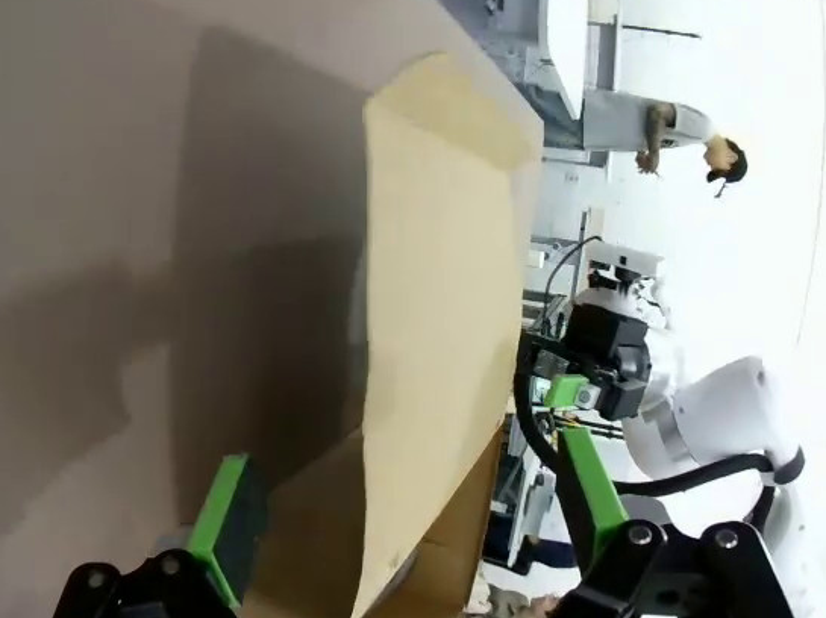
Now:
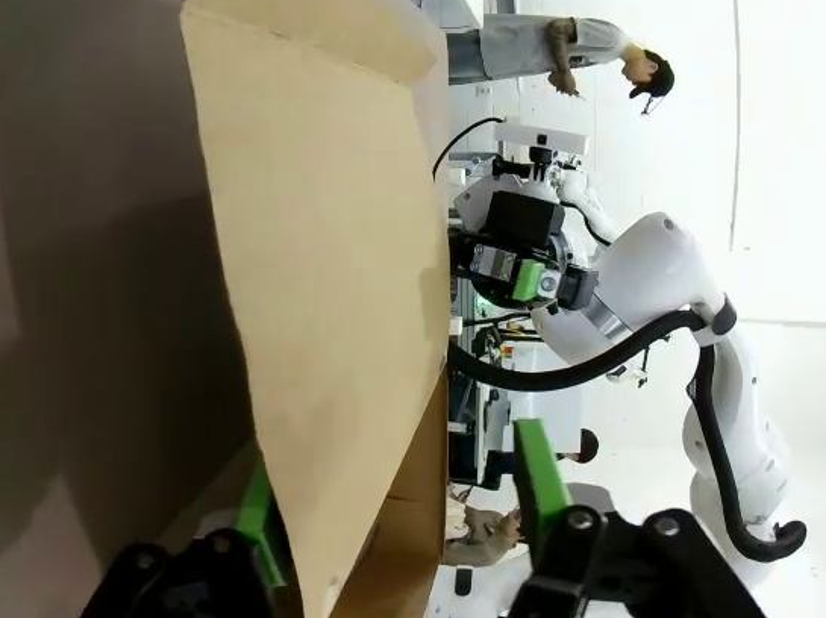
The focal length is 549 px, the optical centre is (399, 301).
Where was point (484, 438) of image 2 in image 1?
[522, 522]
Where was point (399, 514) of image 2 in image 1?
[433, 557]
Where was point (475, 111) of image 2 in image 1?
[561, 195]
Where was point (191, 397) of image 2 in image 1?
[285, 407]
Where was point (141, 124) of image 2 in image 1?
[290, 172]
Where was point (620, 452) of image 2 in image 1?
hidden
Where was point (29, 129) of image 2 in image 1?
[209, 160]
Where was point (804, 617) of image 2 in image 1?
out of view
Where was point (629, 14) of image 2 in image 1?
[722, 116]
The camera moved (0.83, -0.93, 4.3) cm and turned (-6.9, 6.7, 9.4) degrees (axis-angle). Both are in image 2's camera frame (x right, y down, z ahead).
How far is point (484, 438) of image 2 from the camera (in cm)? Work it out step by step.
Same point in image 1: (522, 522)
Lens distortion: too large to triangulate
Depth by eye ≈ 245.3 cm
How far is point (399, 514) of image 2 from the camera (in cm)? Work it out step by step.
Same point in image 1: (433, 557)
Lens distortion: too large to triangulate
Depth by eye ≈ 41.4 cm
